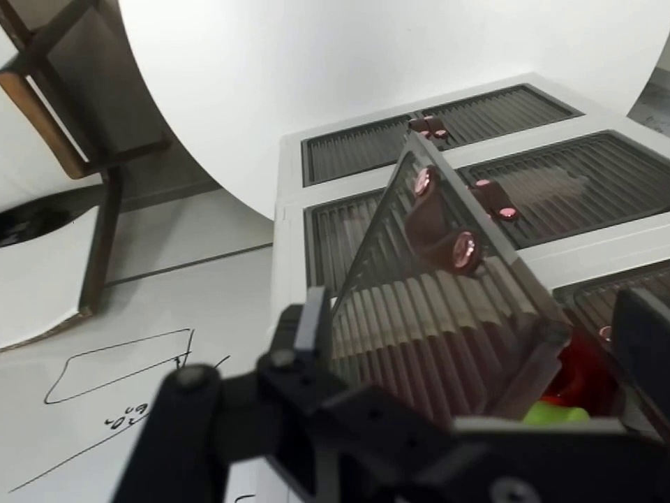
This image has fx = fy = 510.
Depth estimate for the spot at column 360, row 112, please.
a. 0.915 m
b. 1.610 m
a
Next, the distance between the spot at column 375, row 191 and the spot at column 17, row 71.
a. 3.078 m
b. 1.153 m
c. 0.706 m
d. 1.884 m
c
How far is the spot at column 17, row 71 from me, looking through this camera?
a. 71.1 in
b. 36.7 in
b
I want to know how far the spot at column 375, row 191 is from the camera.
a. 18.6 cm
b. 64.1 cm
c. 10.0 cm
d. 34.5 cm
b
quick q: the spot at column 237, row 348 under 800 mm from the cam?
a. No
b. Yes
a
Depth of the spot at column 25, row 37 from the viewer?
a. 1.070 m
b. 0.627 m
a
